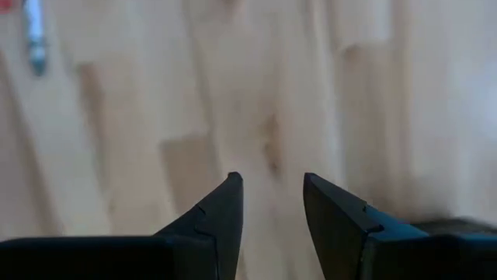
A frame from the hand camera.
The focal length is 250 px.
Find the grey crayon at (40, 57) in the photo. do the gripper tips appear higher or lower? The gripper tips are lower in the photo.
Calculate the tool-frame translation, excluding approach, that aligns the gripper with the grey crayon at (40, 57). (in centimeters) Go 15 centimeters left and 5 centimeters up.
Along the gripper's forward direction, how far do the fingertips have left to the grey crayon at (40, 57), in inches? Around 3 inches to go.
